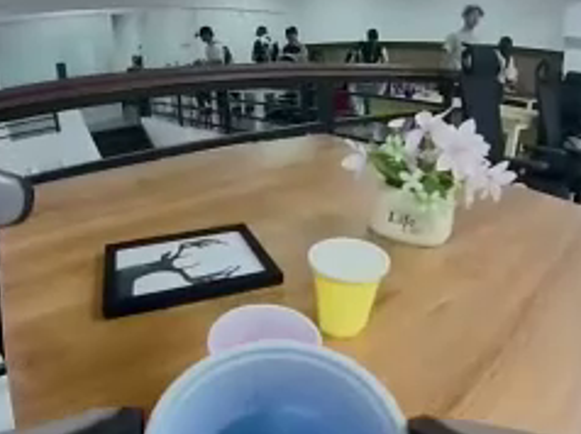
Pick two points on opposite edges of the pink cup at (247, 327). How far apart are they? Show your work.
Actual span ≈ 7.3 cm
Endpoints: (209, 331), (313, 321)
Span in the image = sqrt((313 - 209)^2 + (331 - 321)^2) = 104 px
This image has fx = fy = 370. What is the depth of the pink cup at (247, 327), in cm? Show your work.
Distance = focal length * actual span / span in the image = 370 * 7.3 / 104 = 26.0 cm
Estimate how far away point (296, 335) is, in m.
0.25
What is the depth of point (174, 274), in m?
0.43
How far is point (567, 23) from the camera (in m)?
3.68
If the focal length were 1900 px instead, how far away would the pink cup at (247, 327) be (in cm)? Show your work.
Distance = focal length * actual span / span in the image = 1900 * 7.3 / 104 = 133.4 cm
